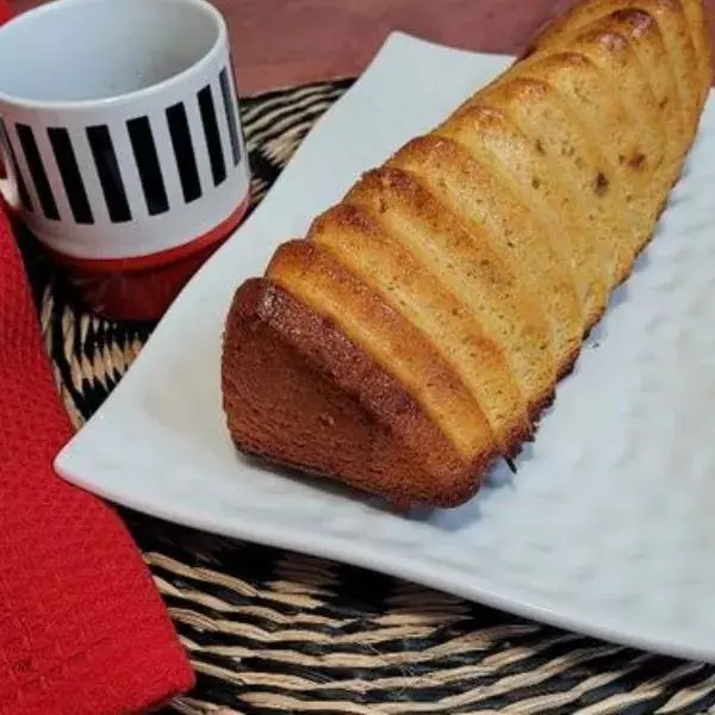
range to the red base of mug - 699 mm
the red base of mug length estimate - 70 mm
